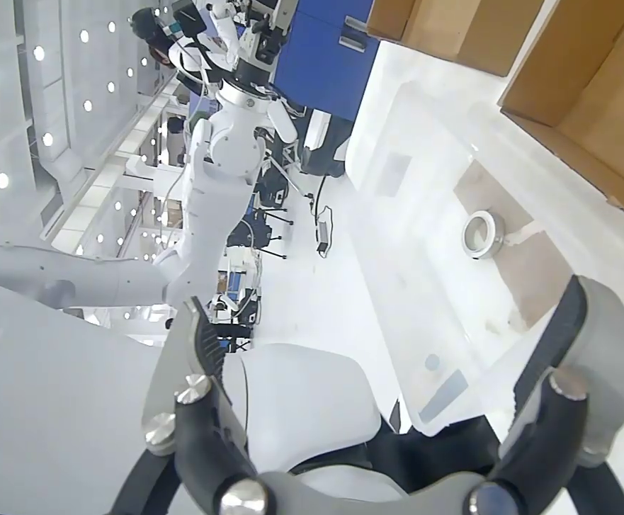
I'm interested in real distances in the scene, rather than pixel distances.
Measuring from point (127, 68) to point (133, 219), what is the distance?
270.2 centimetres

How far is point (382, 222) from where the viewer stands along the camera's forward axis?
45.7 cm

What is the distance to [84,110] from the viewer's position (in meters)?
5.811

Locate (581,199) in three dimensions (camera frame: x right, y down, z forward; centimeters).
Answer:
(21.8, -4.8, 24.4)

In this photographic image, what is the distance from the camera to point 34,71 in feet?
15.998

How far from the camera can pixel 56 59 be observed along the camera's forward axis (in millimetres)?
5121

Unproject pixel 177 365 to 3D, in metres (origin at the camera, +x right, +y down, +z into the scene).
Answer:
(-0.035, 0.029, 0.095)

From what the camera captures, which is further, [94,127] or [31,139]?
[94,127]

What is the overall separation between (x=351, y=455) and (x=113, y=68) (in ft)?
24.153

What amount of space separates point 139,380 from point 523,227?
45.0cm

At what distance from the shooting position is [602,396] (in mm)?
66

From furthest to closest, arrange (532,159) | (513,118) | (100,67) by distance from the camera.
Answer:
(100,67) → (532,159) → (513,118)

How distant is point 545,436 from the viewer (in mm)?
59

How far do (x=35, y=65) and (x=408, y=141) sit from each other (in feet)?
20.745

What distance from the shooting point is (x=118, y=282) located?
63.8 cm

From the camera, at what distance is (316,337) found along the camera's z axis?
280.9cm

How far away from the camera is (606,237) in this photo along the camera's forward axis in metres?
0.221

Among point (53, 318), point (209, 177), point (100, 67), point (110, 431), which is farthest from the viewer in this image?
point (100, 67)

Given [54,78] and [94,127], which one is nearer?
[54,78]

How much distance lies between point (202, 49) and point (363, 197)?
0.321 meters

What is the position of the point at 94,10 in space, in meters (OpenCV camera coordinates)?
(-3.232, -3.673, 5.443)

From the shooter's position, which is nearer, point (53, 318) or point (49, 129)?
point (53, 318)
